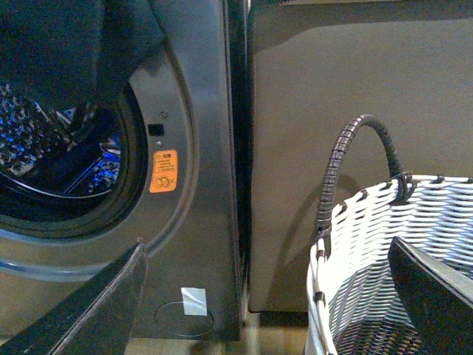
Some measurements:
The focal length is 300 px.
If this photo were rotated 180 degrees, which side would the dark handle at (322, 229) be on, right or left?
(1) right (2) left
2
Counting everything to the gripper's right as seen by the camera, is the dark handle at (322, 229) one of the things counted?
(1) yes (2) no
1
Compared with panning right, does panning the camera left carry less or more chance of the washing machine at (102, 201) blocking the middle of the view?
(1) less (2) more
2
